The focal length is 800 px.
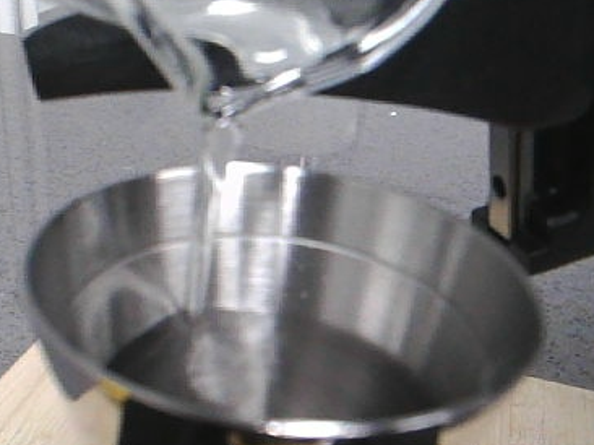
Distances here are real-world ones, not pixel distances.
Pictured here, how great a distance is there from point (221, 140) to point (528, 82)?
0.041m

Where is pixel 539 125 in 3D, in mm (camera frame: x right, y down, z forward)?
(32, -13, 109)

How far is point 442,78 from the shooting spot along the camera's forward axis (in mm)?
104

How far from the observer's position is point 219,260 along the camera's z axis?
96 millimetres

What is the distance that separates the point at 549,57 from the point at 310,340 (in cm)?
4.6

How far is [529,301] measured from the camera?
0.076 meters

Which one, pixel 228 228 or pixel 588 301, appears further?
pixel 588 301

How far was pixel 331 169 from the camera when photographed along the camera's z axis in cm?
59.6

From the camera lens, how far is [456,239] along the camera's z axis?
0.088 m

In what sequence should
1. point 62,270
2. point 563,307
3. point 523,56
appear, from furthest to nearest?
1. point 563,307
2. point 523,56
3. point 62,270

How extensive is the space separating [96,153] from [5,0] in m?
0.355

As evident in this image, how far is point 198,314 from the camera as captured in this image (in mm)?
96

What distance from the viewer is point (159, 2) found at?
0.257ft

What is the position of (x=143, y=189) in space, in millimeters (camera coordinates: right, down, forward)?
(-17, -4, 88)

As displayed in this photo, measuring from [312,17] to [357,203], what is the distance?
0.021m

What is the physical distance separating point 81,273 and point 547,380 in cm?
30.7

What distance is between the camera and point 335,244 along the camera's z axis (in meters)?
0.094

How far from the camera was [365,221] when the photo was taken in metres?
0.093

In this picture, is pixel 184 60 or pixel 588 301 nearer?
pixel 184 60

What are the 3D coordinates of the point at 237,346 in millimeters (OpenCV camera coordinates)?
(-7, 15, 96)

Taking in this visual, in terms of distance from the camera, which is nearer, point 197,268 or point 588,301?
point 197,268

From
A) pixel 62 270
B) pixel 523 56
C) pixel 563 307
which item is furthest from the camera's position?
pixel 563 307
